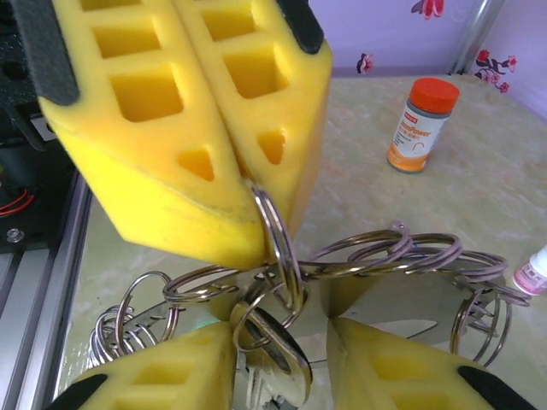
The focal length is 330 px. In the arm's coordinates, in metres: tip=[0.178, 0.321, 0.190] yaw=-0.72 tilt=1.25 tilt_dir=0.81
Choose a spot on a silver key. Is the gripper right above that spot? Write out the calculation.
Silver key: pixel (278, 366)
Spot straight below the gripper: (282, 335)
Error right in the picture ≈ 0.000 m
Error up in the picture ≈ -0.006 m
Picture right, in the arm's axes = (cos(yaw), sin(yaw)) = (cos(-0.72), sin(-0.72)) = (0.752, -0.659)
Picture up, in the arm's axes = (-sin(yaw), cos(yaw)) = (0.659, 0.752)
Move = error right × picture right + error up × picture up = 0.000 × (0.752, -0.659) + (-0.006) × (0.659, 0.752) = (-0.004, -0.005) m
New position = tip + move = (0.178, 0.321) + (-0.004, -0.005) = (0.174, 0.316) m
Length of the move = √((-0.004)² + (-0.005)²) = 0.006 m
Lined up (within 0.02 m)? 0.006 < 0.02, so yes
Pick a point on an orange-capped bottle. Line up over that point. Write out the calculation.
Orange-capped bottle: pixel (432, 100)
Spot straight below the gripper: (282, 335)
Error right in the picture ≈ 0.180 m
Error up in the picture ≈ 0.300 m
Picture right, in the arm's axes = (cos(yaw), sin(yaw)) = (cos(-0.72), sin(-0.72)) = (0.752, -0.659)
Picture up, in the arm's axes = (-sin(yaw), cos(yaw)) = (0.659, 0.752)
Move = error right × picture right + error up × picture up = 0.180 × (0.752, -0.659) + 0.300 × (0.659, 0.752) = (0.333, 0.107) m
New position = tip + move = (0.178, 0.321) + (0.333, 0.107) = (0.511, 0.428) m
Length of the move = √(0.333² + 0.107²) = 0.350 m
Lined up before moving (within 0.02 m)? 0.350 ≥ 0.02, so no
